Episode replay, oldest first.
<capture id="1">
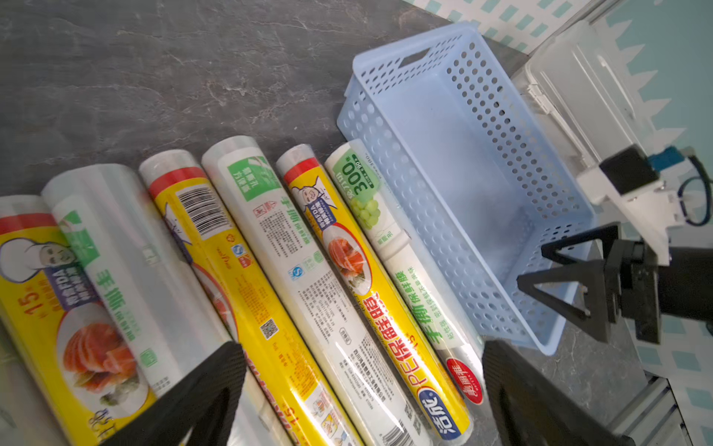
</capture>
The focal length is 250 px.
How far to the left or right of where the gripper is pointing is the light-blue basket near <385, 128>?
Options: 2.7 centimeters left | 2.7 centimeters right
2.7 centimeters right
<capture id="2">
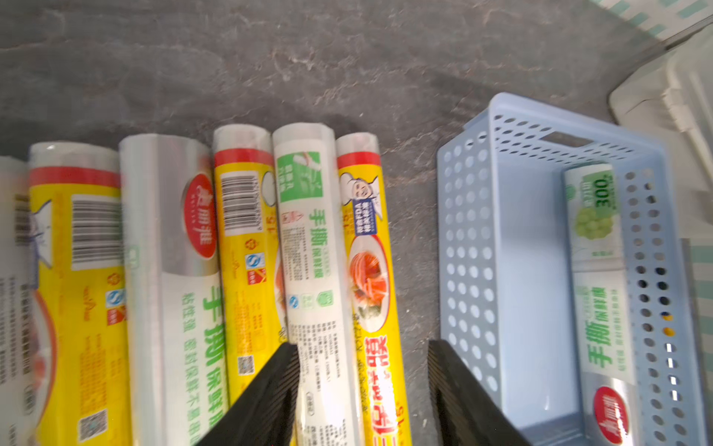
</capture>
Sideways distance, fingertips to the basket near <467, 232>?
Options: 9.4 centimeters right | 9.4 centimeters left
9.4 centimeters right
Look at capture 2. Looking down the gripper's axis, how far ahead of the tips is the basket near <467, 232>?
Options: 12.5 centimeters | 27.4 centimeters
12.5 centimeters
